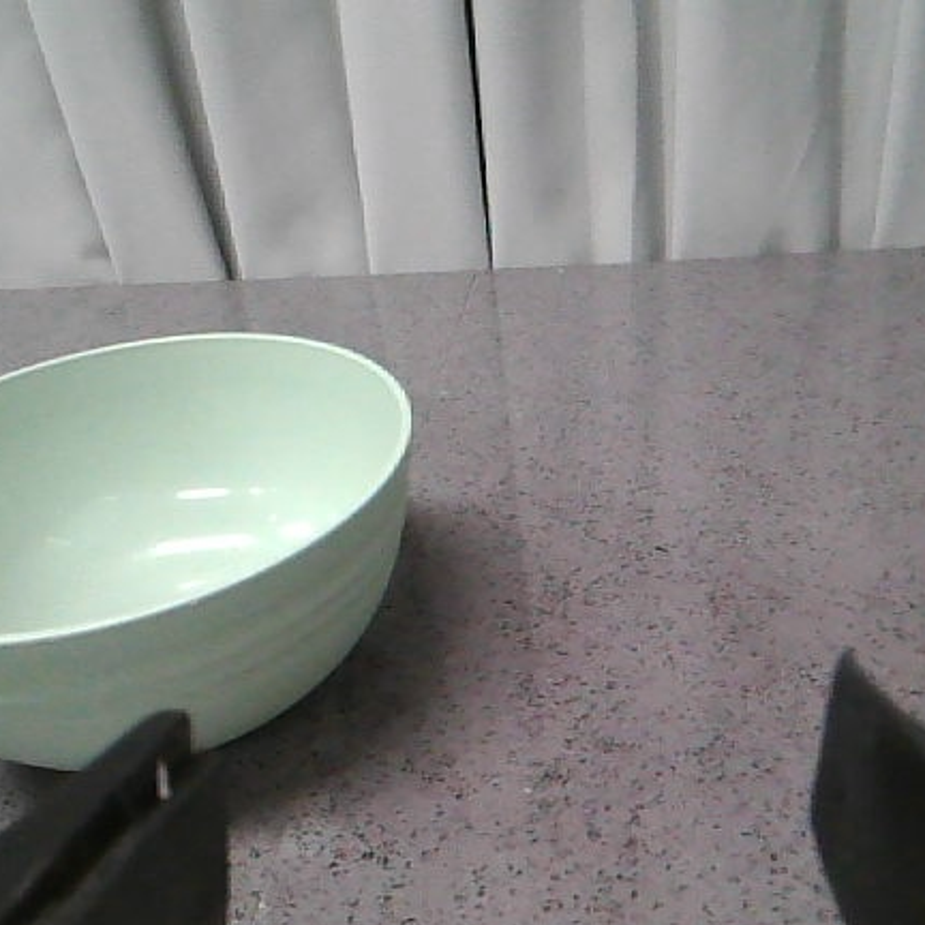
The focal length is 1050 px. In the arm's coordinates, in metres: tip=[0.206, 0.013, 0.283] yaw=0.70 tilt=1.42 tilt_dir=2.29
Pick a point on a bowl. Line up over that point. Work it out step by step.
Bowl: pixel (105, 536)
Where the gripper would land: below the image
Gap right in the image ~ -0.182 m
Gap up in the image ~ 0.287 m
Image right, in the arm's axes = (cos(yaw), sin(yaw)) = (cos(0.70), sin(0.70)) = (0.765, 0.644)
Image up, in the arm's axes = (-sin(yaw), cos(yaw)) = (-0.644, 0.765)
Move = gap right * image right + gap up * image up = -0.182 * (0.765, 0.644) + 0.287 * (-0.644, 0.765) = (-0.324, 0.102) m
Target = tip + move = (0.206, 0.013) + (-0.324, 0.102) = (-0.118, 0.115) m
Distance to move = sqrt((-0.324)**2 + 0.102**2) = 0.340 m
Lined up before the move (within 0.02 m)? 0.340 >= 0.02, so no
